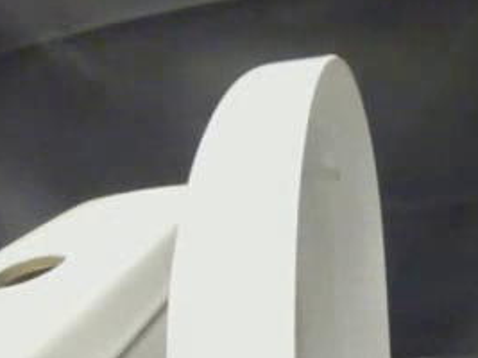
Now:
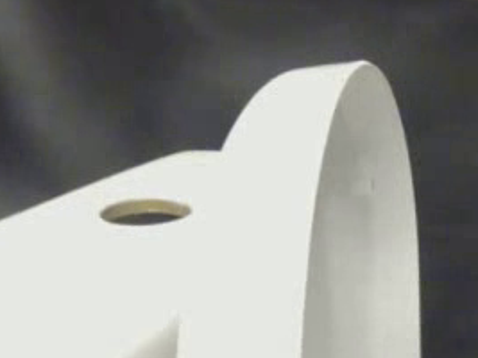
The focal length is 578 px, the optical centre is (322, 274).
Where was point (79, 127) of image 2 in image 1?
[15, 200]
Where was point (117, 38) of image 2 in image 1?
[24, 103]
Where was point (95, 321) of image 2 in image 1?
out of view
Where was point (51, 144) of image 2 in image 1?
out of view
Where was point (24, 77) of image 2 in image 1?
out of view
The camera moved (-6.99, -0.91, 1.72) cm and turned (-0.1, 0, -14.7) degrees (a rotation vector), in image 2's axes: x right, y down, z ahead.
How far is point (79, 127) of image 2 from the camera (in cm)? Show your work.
Same point in image 1: (15, 200)
Lens distortion: too large to triangulate
Depth ≈ 89.9 cm
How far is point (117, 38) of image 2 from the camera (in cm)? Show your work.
Same point in image 1: (24, 103)
Lens distortion: too large to triangulate
Depth ≈ 82.5 cm
